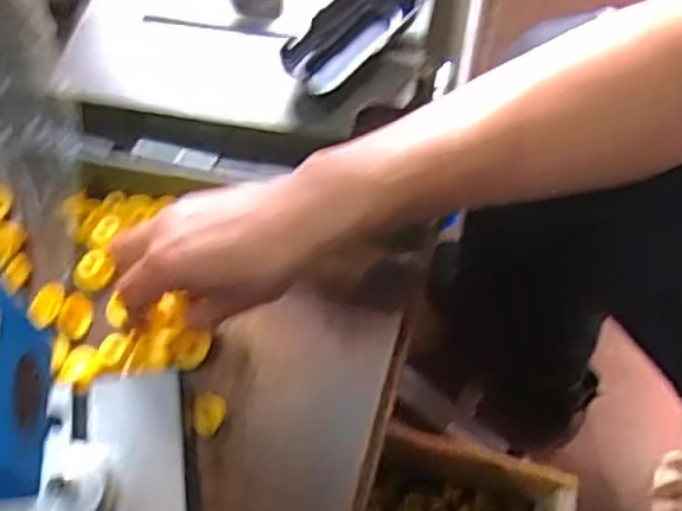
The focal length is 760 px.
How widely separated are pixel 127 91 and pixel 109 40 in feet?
0.150

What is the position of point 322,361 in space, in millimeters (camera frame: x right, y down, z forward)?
(-13, 69, 507)

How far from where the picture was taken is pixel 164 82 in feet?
1.769

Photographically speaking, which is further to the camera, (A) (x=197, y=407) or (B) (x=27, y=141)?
(B) (x=27, y=141)

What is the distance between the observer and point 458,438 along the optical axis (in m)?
0.865

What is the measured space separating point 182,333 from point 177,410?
6.3 centimetres

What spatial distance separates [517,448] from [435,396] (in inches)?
4.14

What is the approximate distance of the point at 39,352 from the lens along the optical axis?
0.913 feet

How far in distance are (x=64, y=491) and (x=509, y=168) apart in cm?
28.6

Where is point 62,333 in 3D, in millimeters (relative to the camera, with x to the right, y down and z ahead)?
(-188, 53, 506)

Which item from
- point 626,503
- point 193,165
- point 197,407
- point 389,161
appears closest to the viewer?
point 389,161

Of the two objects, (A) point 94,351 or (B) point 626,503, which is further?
(B) point 626,503

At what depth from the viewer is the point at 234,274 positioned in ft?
1.346

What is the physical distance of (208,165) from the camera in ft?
1.723

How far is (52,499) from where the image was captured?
0.385m

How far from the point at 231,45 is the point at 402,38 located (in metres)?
0.122

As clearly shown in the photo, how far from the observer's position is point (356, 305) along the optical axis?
0.519m

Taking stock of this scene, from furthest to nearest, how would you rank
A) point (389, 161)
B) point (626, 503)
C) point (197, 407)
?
point (626, 503), point (197, 407), point (389, 161)

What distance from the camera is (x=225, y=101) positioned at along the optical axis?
54.3 cm

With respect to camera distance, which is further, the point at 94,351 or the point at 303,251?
the point at 94,351

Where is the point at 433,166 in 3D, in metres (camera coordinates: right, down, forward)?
(0.048, -0.047, 0.405)

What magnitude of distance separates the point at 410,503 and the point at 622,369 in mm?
302

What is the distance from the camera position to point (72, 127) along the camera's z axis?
0.535 metres
